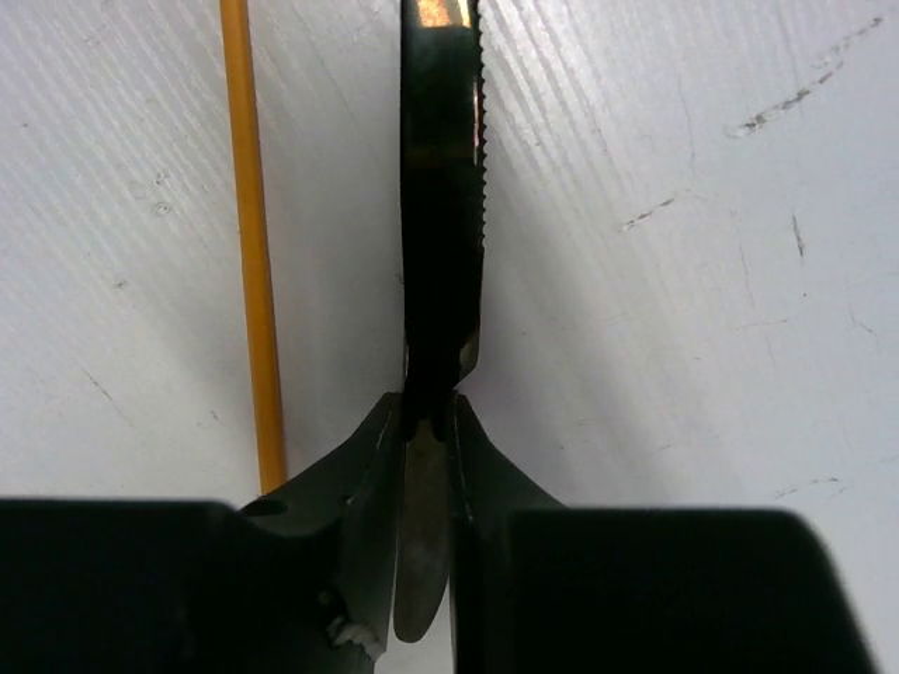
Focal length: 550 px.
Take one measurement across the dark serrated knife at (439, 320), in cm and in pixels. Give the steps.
Physical span: about 1.8 cm
Endpoints: (404, 320), (479, 321)
Apparent span = sqrt((479 - 404)^2 + (321 - 320)^2) = 75 px
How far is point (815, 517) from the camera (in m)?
0.171
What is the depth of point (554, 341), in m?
0.142
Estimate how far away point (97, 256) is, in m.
0.128
